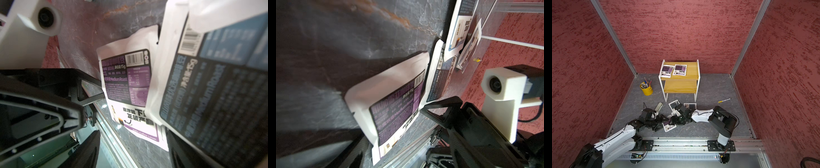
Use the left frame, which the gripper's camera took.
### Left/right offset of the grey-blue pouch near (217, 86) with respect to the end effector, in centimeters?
right by 4.7 cm

